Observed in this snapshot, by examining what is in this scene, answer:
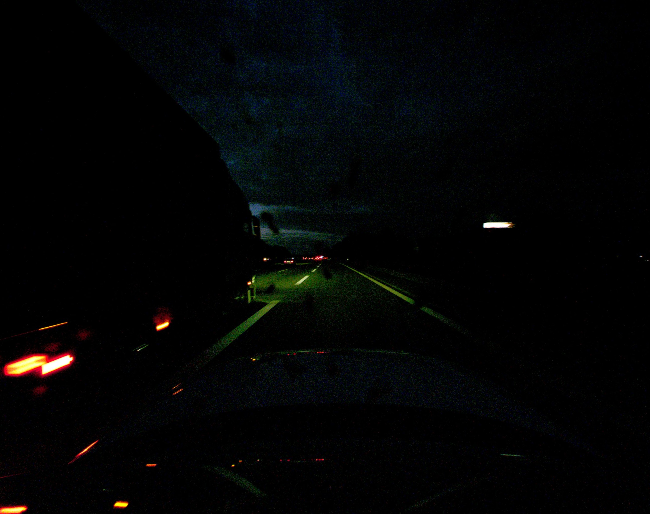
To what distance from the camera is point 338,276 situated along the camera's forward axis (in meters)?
19.3

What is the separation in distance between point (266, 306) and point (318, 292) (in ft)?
11.3

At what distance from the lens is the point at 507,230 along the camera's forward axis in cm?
3179

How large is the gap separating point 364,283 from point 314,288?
3.14 m

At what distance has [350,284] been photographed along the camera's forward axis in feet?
43.5

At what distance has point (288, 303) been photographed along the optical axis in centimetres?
813

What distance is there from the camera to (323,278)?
670 inches

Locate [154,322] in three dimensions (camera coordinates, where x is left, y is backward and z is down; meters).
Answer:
(2.58, -3.57, 0.97)

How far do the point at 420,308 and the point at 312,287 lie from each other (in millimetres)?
6444

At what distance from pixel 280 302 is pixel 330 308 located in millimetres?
2033

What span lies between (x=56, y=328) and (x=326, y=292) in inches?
331

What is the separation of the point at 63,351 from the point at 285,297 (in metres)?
7.23

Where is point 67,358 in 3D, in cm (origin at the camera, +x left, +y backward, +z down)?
(255, -237, 98)

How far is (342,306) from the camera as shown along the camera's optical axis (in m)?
7.46

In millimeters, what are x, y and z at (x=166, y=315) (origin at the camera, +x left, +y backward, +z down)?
(2580, -3842, 933)

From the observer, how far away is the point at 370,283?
1399 centimetres

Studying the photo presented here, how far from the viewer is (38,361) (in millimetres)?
2055

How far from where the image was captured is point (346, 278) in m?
17.5
